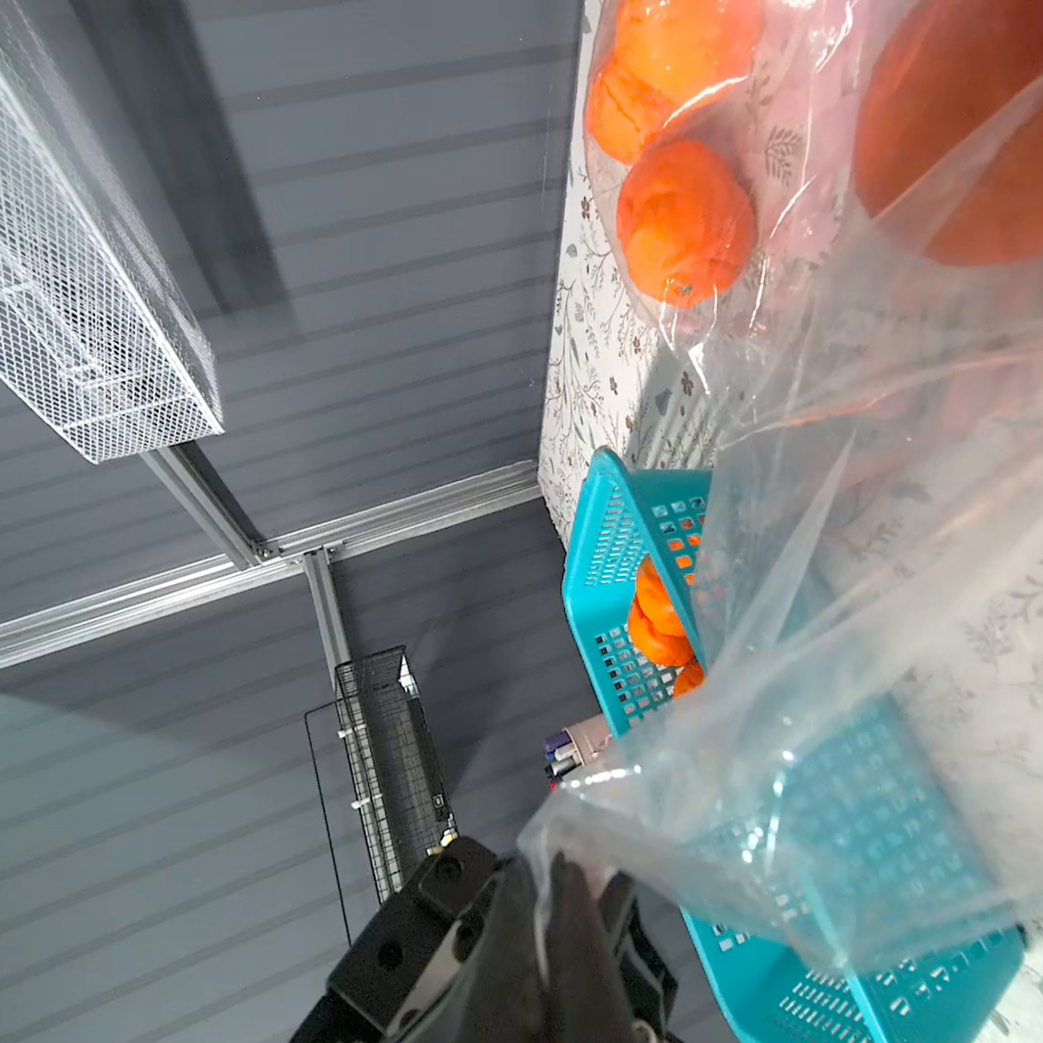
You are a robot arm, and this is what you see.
Between the orange near (687, 228) and the teal basket near (810, 1032), the object deeper in the scene is the teal basket.
The orange near (687, 228) is approximately 70 millimeters in width.
As the crow flies, the orange near (687, 228) to the teal basket near (810, 1032) is 459 millimeters.
